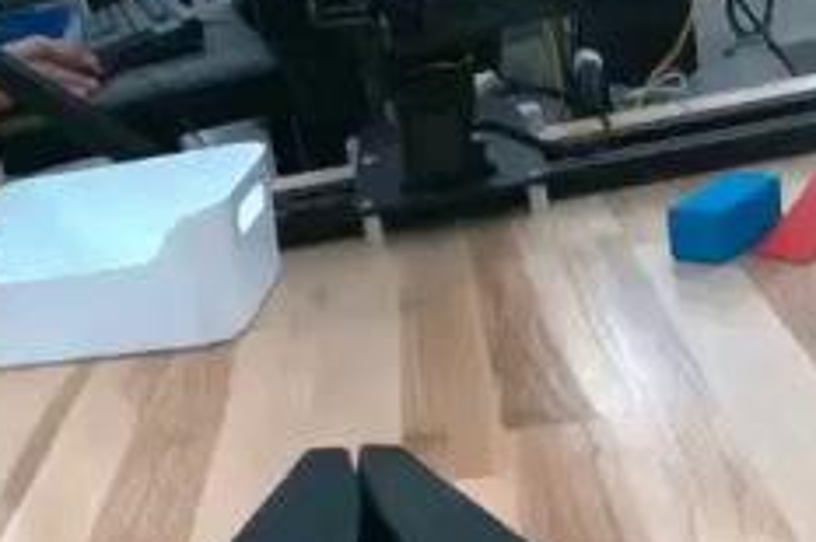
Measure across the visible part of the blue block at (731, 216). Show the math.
Actual size ≈ 6.0 cm
Edges: (670, 216), (779, 216)
Size in the image = 779 - 670 = 109 px
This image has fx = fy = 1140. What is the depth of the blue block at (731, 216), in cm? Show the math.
Distance from the camera = focal length * actual size / size in the image = 1140 * 6.0 / 109 = 62.8 cm
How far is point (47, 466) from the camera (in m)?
0.56
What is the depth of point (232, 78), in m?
1.14
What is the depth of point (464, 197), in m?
0.73
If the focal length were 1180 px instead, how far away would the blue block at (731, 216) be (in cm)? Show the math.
Distance from the camera = focal length * actual size / size in the image = 1180 * 6.0 / 109 = 65.0 cm
